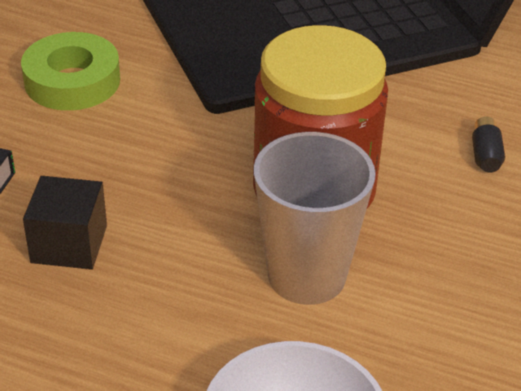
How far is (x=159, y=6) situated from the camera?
84.6 centimetres

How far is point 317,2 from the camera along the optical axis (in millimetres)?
853

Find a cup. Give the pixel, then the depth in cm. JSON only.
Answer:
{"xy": [305, 234], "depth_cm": 59.4}

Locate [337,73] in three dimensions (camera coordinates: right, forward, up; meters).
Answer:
(0.044, 0.635, 0.069)

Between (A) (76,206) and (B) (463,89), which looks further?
(B) (463,89)

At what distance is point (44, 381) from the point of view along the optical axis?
0.60m

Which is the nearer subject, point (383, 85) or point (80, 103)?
point (383, 85)

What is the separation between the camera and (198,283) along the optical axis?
653 mm

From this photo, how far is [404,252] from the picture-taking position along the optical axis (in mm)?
675

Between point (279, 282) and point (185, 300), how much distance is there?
56 mm

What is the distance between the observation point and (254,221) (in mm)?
693

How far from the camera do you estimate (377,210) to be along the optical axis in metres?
0.70

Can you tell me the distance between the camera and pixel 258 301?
0.64 metres

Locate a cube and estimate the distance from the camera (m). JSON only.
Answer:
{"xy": [65, 222], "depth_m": 0.635}

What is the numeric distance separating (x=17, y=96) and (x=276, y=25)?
197 mm

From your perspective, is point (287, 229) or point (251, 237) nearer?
point (287, 229)

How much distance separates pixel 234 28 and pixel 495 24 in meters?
0.19

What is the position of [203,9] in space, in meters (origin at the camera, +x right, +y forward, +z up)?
(-0.043, 0.845, 0.141)

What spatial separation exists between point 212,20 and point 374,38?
121 mm
